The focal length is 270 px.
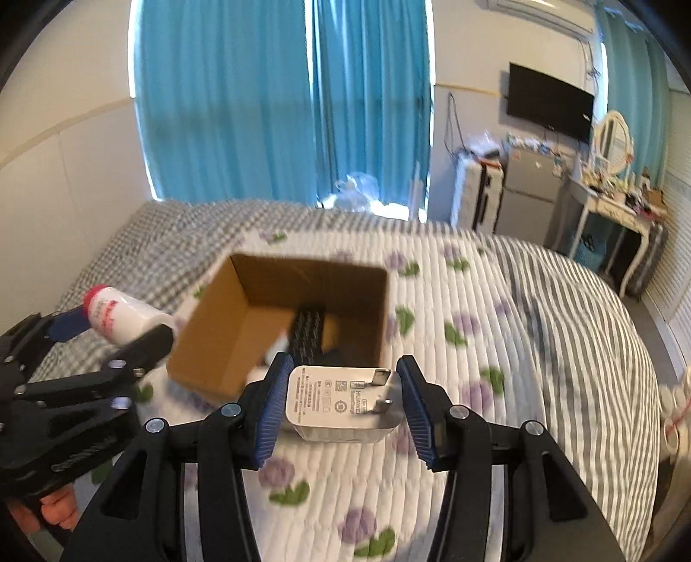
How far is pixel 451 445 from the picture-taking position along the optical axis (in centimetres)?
6.5

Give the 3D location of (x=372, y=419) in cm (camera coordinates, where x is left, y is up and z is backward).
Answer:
(-1.2, -5.6, -10.6)

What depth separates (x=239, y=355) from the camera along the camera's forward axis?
0.355 meters

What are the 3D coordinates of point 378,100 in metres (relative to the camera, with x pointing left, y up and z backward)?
(-0.264, 1.503, -1.711)

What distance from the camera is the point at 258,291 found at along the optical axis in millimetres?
386

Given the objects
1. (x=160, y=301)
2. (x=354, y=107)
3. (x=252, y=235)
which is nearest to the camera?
(x=160, y=301)

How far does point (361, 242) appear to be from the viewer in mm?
512

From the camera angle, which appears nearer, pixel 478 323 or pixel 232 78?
pixel 478 323

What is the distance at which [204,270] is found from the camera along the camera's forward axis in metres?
0.452

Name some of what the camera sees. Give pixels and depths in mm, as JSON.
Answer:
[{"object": "black remote", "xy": [309, 333], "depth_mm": 329}, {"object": "white charger", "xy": [341, 402], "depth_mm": 110}]

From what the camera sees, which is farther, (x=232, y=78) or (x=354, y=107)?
(x=354, y=107)

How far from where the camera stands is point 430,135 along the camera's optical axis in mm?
1716

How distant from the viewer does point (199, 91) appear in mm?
848

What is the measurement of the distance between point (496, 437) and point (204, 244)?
598 mm

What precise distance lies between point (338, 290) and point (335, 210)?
12.56 inches

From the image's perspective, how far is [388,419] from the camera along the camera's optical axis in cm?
10.5

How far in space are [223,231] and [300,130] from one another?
158.5 cm

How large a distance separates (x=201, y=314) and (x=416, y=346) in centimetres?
28.1
